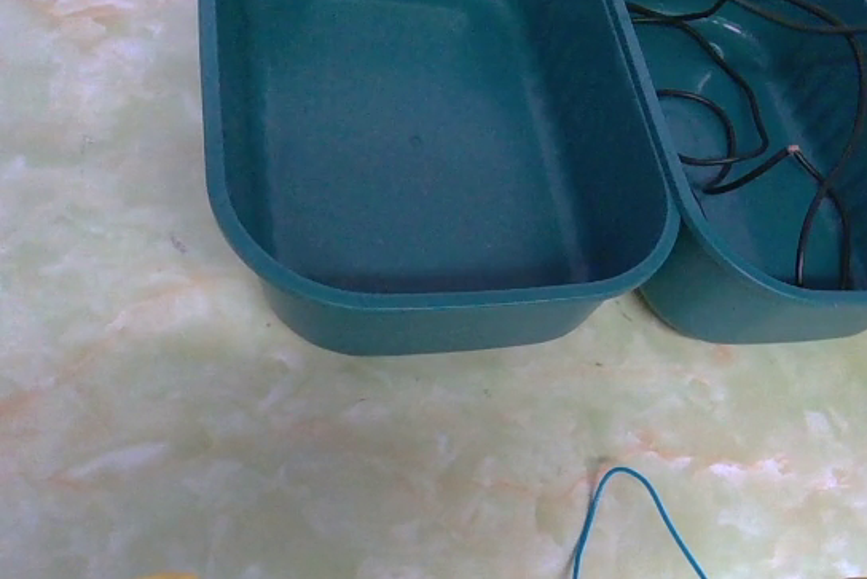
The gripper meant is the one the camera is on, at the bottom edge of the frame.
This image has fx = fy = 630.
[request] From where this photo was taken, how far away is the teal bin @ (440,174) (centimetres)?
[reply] 29.0 cm, roughly.
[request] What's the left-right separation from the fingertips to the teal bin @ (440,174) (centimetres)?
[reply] Something like 3.8 cm left.
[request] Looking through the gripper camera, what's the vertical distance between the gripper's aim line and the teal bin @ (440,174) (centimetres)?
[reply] Nudge it 1.2 cm up.
